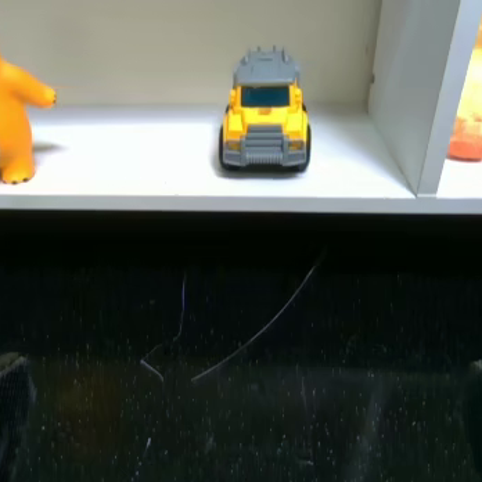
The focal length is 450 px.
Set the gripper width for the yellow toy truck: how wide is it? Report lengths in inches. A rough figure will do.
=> 2 inches
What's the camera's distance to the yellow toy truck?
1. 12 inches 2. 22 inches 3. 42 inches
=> 1.
